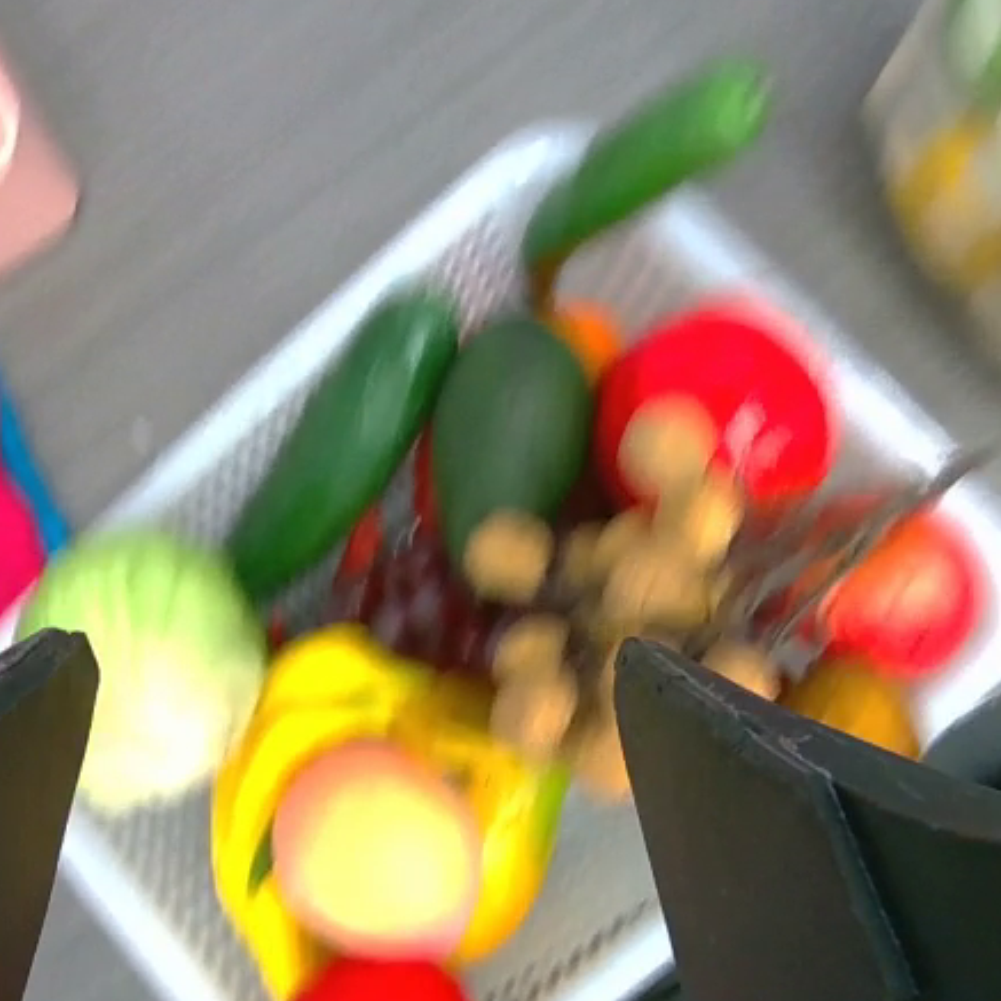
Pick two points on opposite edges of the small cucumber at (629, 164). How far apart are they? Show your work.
Real size ≈ 2.8 cm
Opposite edges: (607, 134), (657, 200)
Apparent size = √((657 - 607)² + (200 - 134)²) = 83 px
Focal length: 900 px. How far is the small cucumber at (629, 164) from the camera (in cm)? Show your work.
Depth = focal length · real size / apparent size = 900 · 2.8 / 83 = 30.4 cm
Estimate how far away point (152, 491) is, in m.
0.360
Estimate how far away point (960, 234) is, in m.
0.360
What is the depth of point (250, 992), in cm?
36.2
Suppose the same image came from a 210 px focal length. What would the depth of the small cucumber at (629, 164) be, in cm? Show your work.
Depth = focal length · real size / apparent size = 210 · 2.8 / 83 = 7.1 cm
